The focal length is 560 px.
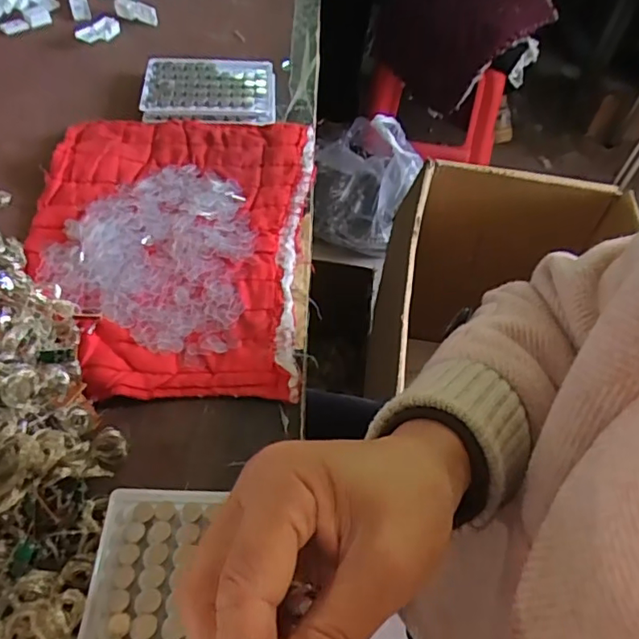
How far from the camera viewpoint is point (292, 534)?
18.1 centimetres

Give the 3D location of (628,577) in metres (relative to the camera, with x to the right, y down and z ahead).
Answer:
(0.102, 0.085, 0.185)

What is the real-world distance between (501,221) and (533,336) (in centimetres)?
63.9

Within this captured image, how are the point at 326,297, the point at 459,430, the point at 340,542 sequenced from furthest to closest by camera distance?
the point at 326,297
the point at 459,430
the point at 340,542

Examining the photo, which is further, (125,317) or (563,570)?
(125,317)

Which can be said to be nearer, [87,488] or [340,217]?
[87,488]

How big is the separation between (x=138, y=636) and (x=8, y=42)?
26.48 inches

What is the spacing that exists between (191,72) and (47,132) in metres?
0.159

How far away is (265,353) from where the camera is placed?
0.398 meters

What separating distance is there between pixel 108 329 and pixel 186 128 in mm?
241

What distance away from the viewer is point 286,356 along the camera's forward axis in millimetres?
400

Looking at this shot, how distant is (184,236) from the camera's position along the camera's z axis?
458mm

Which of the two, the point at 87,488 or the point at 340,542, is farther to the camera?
the point at 87,488

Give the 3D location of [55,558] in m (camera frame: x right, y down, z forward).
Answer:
(-0.148, 0.134, 0.315)

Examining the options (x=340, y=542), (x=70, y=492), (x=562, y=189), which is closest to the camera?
(x=340, y=542)

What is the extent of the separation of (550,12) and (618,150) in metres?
0.698

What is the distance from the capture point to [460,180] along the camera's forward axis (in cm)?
88.1

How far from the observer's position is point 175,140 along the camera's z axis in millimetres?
533

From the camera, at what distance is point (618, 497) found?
19.4cm

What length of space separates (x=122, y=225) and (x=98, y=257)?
0.036m

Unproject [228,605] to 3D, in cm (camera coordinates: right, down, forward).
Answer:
(-2.7, 8.5, 16.7)

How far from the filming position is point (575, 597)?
7.84 inches

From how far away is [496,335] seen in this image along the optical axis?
32.3 centimetres
